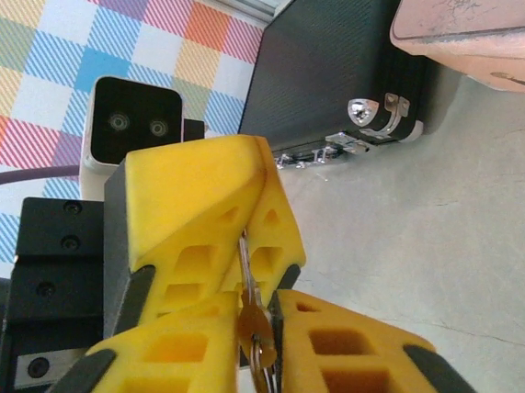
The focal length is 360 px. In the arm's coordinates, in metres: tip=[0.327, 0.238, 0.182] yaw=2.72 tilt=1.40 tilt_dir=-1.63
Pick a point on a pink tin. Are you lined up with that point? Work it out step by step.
Pink tin: pixel (473, 12)
Where the gripper would land, going straight down: (258, 309)
Error right in the picture ~ 0.060 m
Error up in the picture ~ 0.127 m
Picture right, in the arm's axes = (cos(yaw), sin(yaw)) = (cos(2.72), sin(2.72)) = (-0.912, 0.409)
Picture up, in the arm's axes = (-sin(yaw), cos(yaw)) = (-0.409, -0.912)
Move = error right * picture right + error up * picture up = 0.060 * (-0.912, 0.409) + 0.127 * (-0.409, -0.912) = (-0.107, -0.091) m
New position = tip + move = (0.327, 0.238) + (-0.107, -0.091) = (0.220, 0.147) m
Distance to move = sqrt((-0.107)**2 + (-0.091)**2) = 0.140 m
Lined up (within 0.02 m)? 0.140 >= 0.02, so no
